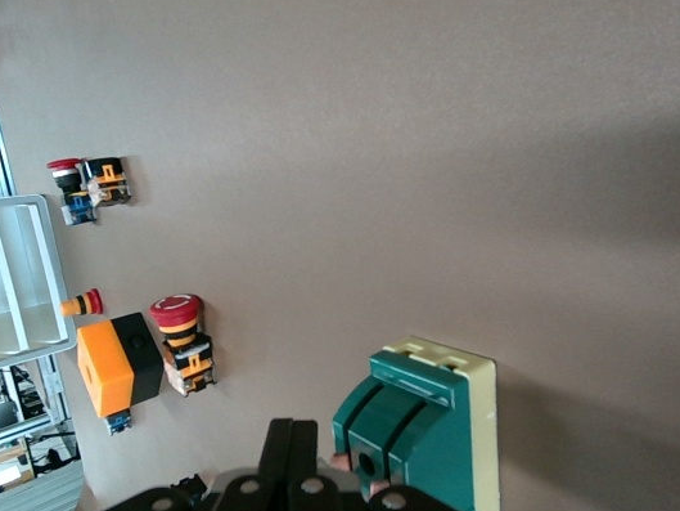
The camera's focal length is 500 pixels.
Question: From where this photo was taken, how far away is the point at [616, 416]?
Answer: In this image, the depth of the point at [616, 416] is roughly 15.1 centimeters.

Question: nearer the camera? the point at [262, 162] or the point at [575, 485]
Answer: Checking the point at [262, 162] against the point at [575, 485], the one with less depth is the point at [575, 485].

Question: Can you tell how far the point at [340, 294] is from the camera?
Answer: From where the picture was taken, the point at [340, 294] is about 24.6 centimeters away.

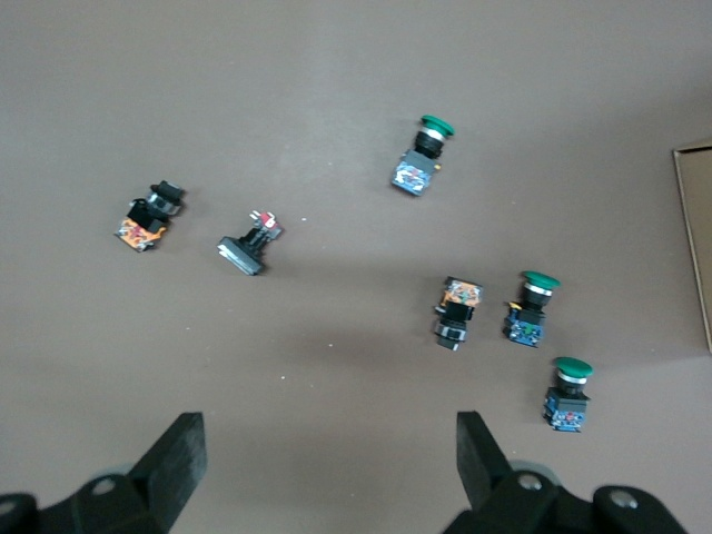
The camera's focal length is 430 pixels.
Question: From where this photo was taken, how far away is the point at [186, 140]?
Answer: In this image, the depth of the point at [186, 140] is roughly 45.8 centimeters.

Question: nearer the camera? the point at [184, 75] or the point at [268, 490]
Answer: Checking the point at [184, 75] against the point at [268, 490], the one with less depth is the point at [184, 75].

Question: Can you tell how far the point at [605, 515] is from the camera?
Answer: From where the picture was taken, the point at [605, 515] is about 9.1 centimeters away.

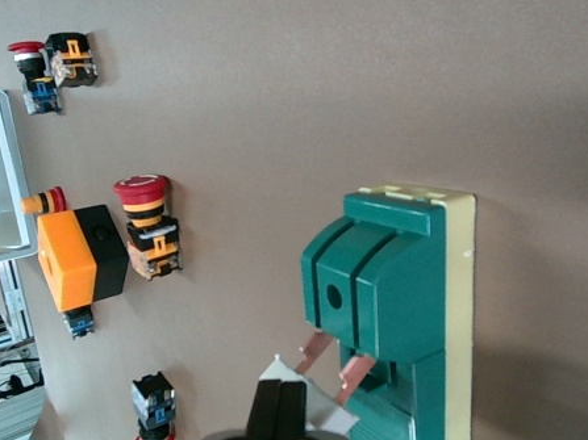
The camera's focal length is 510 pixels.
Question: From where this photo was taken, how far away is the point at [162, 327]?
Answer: In this image, the depth of the point at [162, 327] is roughly 47.5 centimeters.

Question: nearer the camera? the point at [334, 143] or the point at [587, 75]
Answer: Checking the point at [334, 143] against the point at [587, 75], the one with less depth is the point at [587, 75].

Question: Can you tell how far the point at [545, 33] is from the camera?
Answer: From where the picture was taken, the point at [545, 33] is about 14.4 centimeters away.

